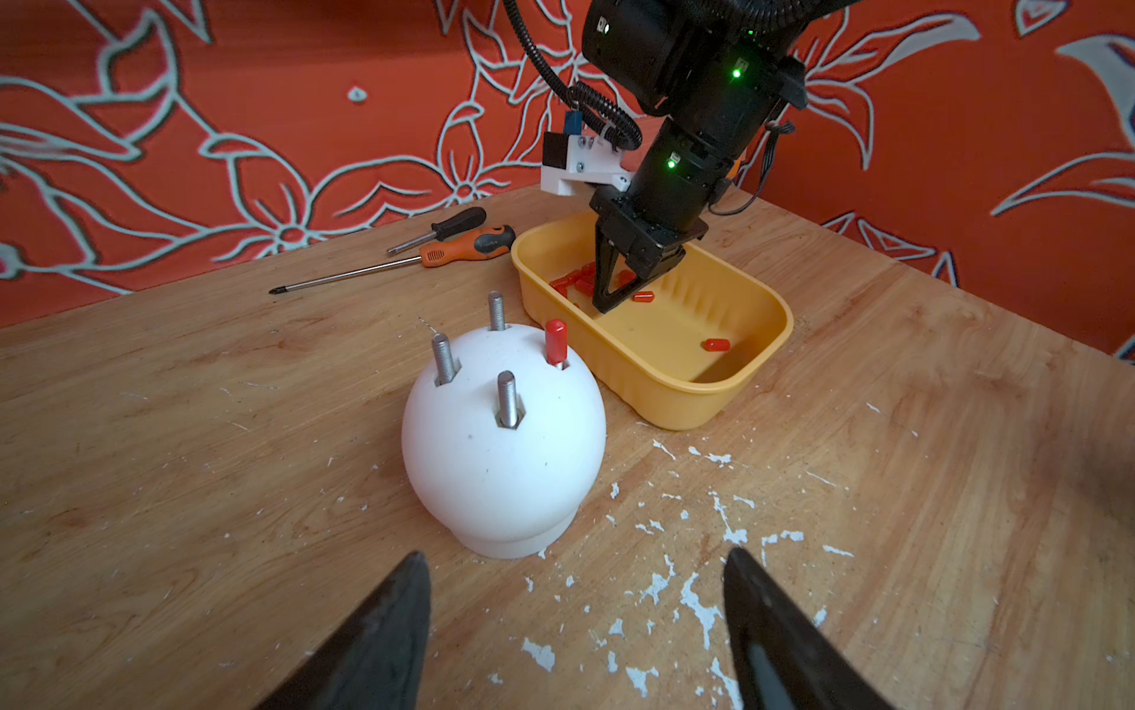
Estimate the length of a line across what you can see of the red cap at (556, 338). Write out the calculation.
Physical size ≈ 2.4 cm
Edges: (556, 319), (557, 365)
Size in the image = √((557 − 556)² + (365 − 319)²) = 46 px
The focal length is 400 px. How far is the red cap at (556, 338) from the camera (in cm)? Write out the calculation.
Depth = focal length × physical size ÷ size in the image = 400 × 2.4 ÷ 46 = 20.9 cm
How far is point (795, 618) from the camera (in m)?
0.072
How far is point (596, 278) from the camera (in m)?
0.368
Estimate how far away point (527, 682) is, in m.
0.206
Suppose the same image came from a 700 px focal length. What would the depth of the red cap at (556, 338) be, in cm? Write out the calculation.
Depth = focal length × physical size ÷ size in the image = 700 × 2.4 ÷ 46 = 36.5 cm
